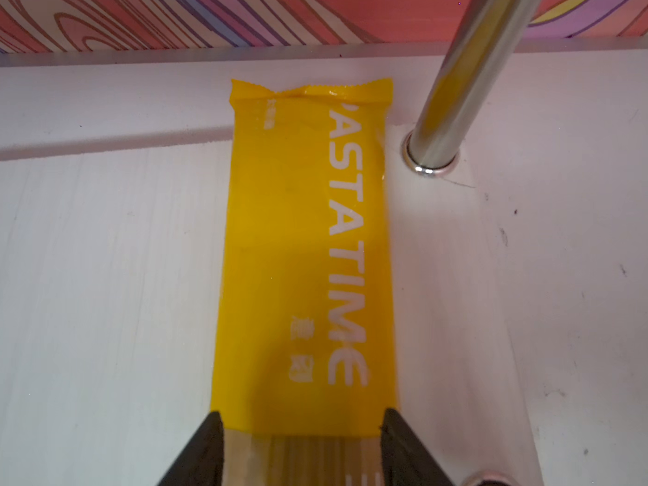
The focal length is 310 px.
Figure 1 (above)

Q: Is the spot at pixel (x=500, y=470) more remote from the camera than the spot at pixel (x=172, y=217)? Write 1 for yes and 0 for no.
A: 0
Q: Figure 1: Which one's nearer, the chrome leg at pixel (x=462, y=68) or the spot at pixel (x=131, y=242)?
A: The chrome leg at pixel (x=462, y=68)
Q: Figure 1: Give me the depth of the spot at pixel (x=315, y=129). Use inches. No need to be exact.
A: 6 inches
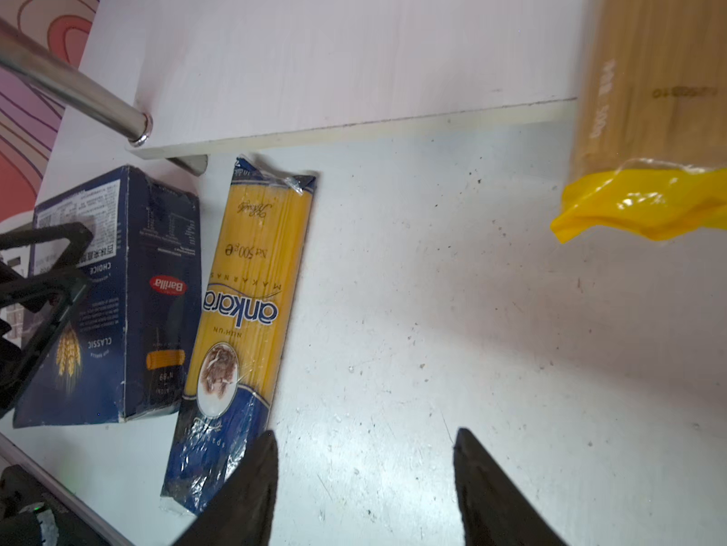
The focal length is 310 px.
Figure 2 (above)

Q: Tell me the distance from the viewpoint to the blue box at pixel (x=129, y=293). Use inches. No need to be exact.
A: 10 inches
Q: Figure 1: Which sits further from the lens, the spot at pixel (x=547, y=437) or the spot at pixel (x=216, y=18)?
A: The spot at pixel (x=216, y=18)
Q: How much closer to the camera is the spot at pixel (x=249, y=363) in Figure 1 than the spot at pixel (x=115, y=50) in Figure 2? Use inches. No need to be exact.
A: 12 inches
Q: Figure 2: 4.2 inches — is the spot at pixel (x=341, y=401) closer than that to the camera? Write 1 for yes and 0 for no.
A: 0
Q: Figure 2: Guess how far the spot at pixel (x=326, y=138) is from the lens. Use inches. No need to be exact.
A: 9 inches
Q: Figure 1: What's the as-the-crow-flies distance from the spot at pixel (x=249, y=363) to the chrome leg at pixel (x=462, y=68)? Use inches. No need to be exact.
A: 6 inches
